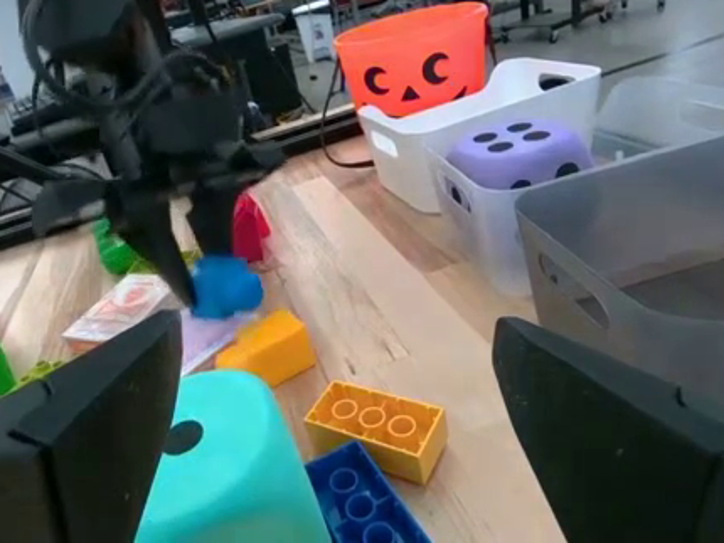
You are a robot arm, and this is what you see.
Question: Suppose the image is rotated 180 degrees. Which of the yellow brick at 271,352 or the die at 521,153 would end up nearer the bottom edge?
[A] the die
[B] the yellow brick
Answer: [A] the die

Question: Starting a slow upward pan at the bottom of the picture, which would a viewer see before the other: the yellow brick at 271,352 or the die at 521,153?
[A] the yellow brick
[B] the die
Answer: [A] the yellow brick

